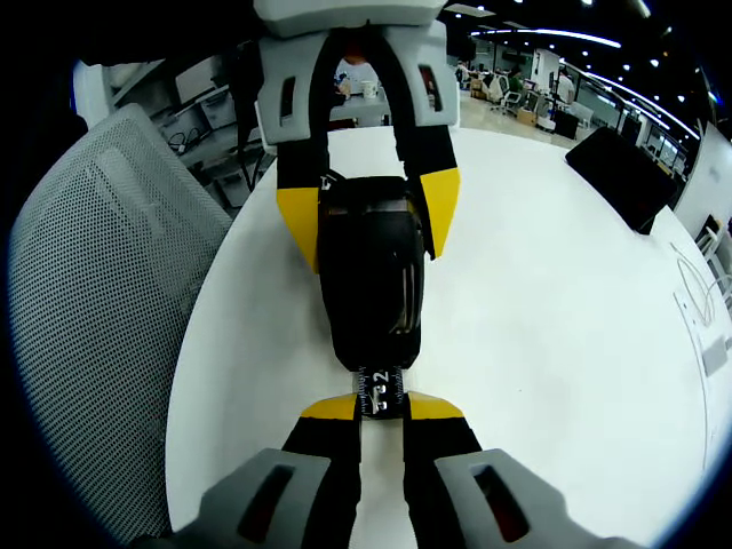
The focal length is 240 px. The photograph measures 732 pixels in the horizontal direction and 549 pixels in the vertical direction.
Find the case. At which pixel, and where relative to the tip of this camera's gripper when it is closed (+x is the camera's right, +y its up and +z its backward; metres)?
(368, 268), offset (-0.006, 0.066, 0.036)

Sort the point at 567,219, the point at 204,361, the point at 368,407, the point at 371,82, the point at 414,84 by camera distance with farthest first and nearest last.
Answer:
the point at 371,82 > the point at 567,219 > the point at 204,361 > the point at 368,407 > the point at 414,84

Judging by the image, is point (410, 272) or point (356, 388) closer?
point (410, 272)

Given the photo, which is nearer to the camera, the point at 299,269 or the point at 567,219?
the point at 299,269

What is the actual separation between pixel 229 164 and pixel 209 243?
1.285 meters

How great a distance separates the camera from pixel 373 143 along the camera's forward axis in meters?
0.344

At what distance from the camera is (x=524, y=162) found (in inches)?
12.05

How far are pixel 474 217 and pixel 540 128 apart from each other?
16.018 feet

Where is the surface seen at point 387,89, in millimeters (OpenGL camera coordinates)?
(5, 89, -88)

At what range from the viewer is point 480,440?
0.103 m

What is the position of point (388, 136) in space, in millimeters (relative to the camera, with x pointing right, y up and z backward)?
(22, 247, -364)

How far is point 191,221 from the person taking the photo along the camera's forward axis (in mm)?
197

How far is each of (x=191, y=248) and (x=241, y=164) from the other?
3.121 feet

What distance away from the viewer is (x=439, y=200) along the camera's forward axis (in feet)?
0.354

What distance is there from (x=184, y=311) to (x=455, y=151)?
405 mm

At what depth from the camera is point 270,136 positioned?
8.9cm

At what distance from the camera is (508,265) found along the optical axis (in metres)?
0.177

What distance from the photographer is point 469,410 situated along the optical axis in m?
0.115
